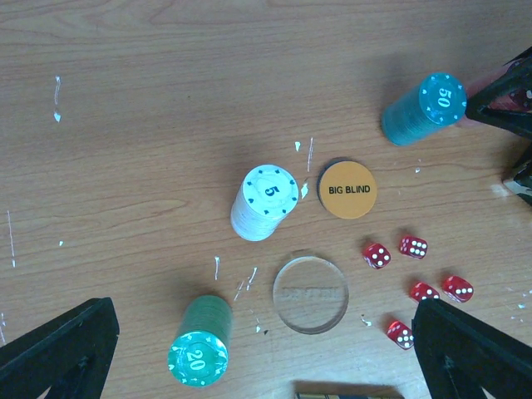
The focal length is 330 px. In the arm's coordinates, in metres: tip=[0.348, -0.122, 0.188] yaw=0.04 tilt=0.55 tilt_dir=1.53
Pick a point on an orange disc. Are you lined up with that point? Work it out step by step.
Orange disc: pixel (346, 184)
Where the gripper would land: (255, 267)
Error right in the picture ≈ 0.075 m
Error up in the picture ≈ 0.068 m
Picture right, in the arm's axes = (cos(yaw), sin(yaw)) = (cos(0.04), sin(0.04)) = (0.999, 0.040)
Picture up, in the arm's axes = (-sin(yaw), cos(yaw)) = (-0.040, 0.999)
Move = error right × picture right + error up × picture up = 0.075 × (0.999, 0.040) + 0.068 × (-0.040, 0.999) = (0.072, 0.071) m
New position = tip + move = (0.348, -0.122) + (0.072, 0.071) = (0.420, -0.051) m
Length of the move = √(0.072² + 0.071²) = 0.101 m
Lined up (within 0.02 m)? 0.101 ≥ 0.02, so no
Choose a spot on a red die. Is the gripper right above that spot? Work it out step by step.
Red die: pixel (457, 287)
Where the gripper would land: (255, 267)
Error right in the picture ≈ 0.162 m
Error up in the picture ≈ -0.015 m
Picture right, in the arm's axes = (cos(yaw), sin(yaw)) = (cos(0.04), sin(0.04)) = (0.999, 0.040)
Picture up, in the arm's axes = (-sin(yaw), cos(yaw)) = (-0.040, 0.999)
Move = error right × picture right + error up × picture up = 0.162 × (0.999, 0.040) + (-0.015) × (-0.040, 0.999) = (0.162, -0.009) m
New position = tip + move = (0.348, -0.122) + (0.162, -0.009) = (0.510, -0.131) m
Length of the move = √(0.162² + (-0.009)²) = 0.162 m
Lined up (within 0.02 m)? 0.162 ≥ 0.02, so no
